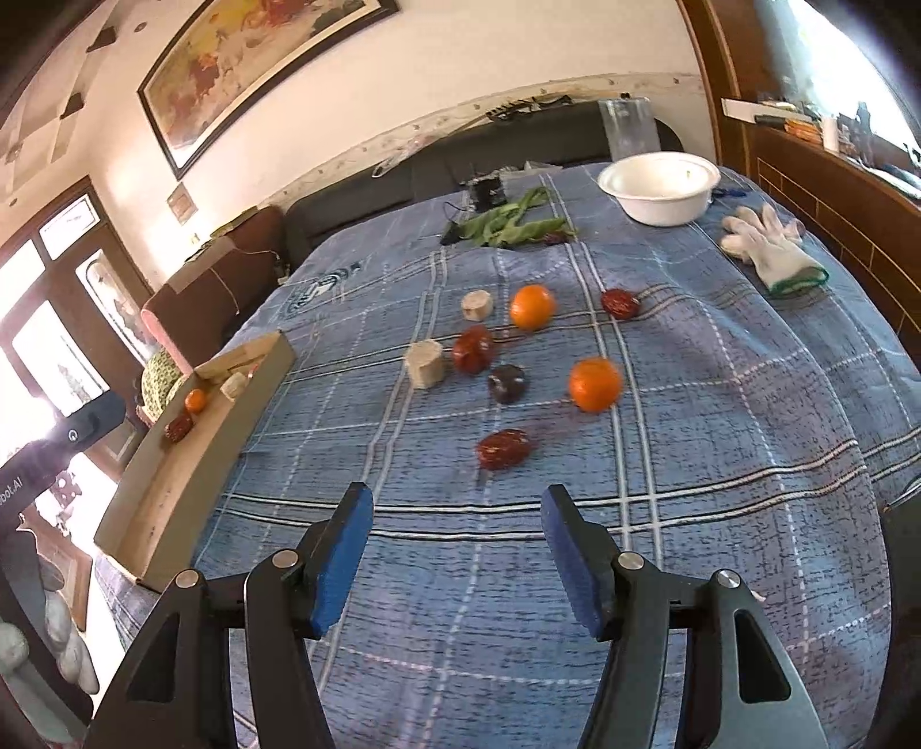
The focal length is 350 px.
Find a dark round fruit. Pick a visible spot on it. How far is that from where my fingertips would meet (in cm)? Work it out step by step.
Where the fingertips would meet: at (457, 495), depth ≈ 12.9 cm
Dark round fruit: at (506, 378), depth ≈ 21.3 cm
Forward = object depth - fingertip depth = 21.3 - 12.9 = 8.4 cm
Right of the fingertips ≈ 3.1 cm
Down from the fingertips ≈ -4.8 cm
Straight-line distance = sqrt(forward^2 + right^2 + down^2) = sqrt(8.4^2 + 3.1^2 + (-4.8)^2) = 10.2 cm
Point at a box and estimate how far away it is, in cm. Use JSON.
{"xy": [164, 500], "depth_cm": 26.9}
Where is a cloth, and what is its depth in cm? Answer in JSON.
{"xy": [753, 443], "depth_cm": 13.5}
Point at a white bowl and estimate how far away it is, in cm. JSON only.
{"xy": [663, 188], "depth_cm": 33.0}
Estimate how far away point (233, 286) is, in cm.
144.2
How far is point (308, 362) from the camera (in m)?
0.359
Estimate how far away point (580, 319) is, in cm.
25.4
